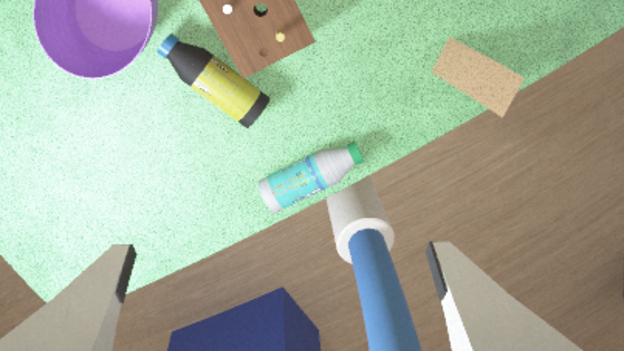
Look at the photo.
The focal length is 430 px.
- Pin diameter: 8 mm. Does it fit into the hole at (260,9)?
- Yes.
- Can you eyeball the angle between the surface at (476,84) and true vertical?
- 28 deg.
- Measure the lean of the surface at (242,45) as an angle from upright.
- 90 deg.
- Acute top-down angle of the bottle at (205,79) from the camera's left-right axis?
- 41 deg.
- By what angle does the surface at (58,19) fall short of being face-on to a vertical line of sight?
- 78 deg.
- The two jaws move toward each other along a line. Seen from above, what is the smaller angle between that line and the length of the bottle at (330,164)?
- 28 deg.
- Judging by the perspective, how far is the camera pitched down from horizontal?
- 62 deg.
